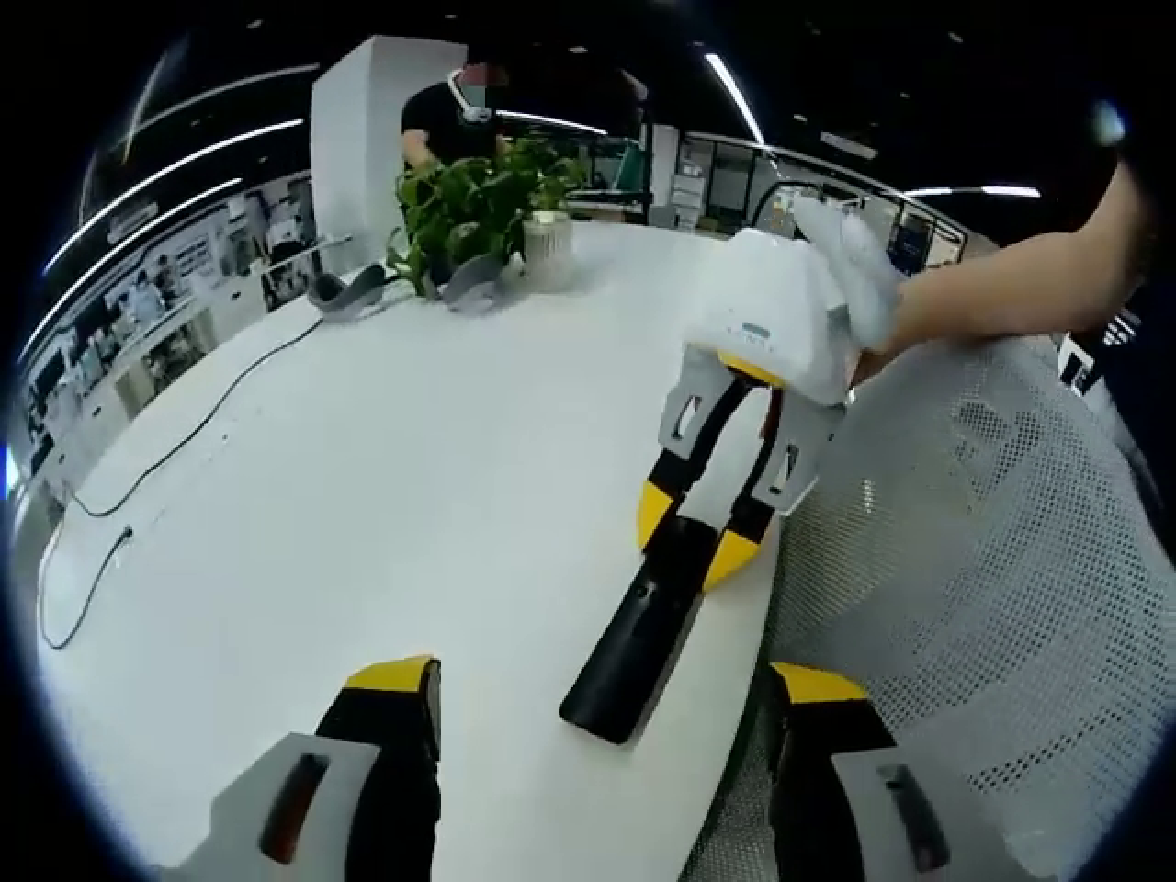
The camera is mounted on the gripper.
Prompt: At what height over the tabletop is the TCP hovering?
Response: 8.6 centimeters

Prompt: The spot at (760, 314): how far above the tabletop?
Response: 17.0 centimeters

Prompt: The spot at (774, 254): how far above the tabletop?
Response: 19.0 centimeters

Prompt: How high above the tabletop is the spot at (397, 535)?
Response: 0.0 centimeters

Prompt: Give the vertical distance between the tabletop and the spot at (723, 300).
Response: 17.0 centimeters

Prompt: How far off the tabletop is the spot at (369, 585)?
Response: 0.0 centimeters

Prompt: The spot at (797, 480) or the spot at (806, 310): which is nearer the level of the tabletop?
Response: the spot at (797, 480)

